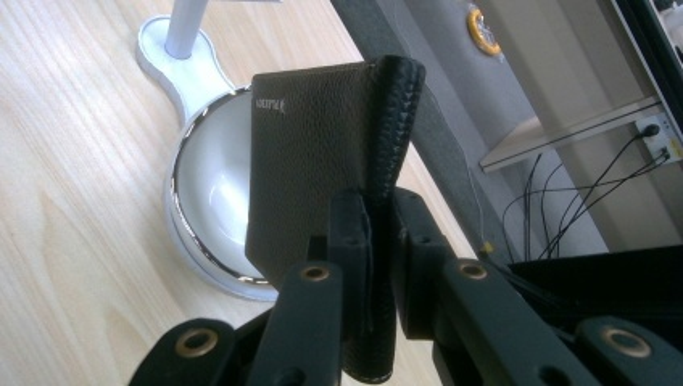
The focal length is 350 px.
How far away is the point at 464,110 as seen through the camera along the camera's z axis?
1688 mm

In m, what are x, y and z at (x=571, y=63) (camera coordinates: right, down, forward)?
(0.815, -0.460, 1.230)

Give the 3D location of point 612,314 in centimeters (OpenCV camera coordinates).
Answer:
(78.6, 35.2, 100.4)

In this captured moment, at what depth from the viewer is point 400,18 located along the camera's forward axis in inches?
62.55

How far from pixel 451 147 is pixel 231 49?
1.37 metres

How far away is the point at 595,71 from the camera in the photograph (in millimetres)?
1192

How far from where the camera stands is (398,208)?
9.3 cm

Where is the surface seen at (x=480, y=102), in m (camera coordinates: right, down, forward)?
(0.716, -0.467, 1.788)

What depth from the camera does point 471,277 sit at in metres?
0.07

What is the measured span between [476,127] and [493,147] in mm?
143

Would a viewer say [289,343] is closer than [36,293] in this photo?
Yes

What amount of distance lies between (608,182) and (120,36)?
4.968 feet

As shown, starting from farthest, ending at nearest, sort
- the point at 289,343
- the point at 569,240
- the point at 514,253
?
the point at 569,240 → the point at 514,253 → the point at 289,343

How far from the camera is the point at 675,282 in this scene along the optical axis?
3.000 ft

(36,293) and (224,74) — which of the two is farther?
(224,74)

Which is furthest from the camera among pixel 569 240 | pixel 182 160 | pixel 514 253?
pixel 569 240

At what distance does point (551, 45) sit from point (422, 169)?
45.49 inches

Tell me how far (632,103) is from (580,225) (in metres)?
0.95

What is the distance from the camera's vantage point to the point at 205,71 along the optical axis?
28.9 centimetres

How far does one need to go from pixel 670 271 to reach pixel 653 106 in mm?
531

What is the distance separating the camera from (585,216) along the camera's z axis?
195.7cm

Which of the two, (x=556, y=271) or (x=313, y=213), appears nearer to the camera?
(x=313, y=213)

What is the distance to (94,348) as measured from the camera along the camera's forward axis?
21.6cm
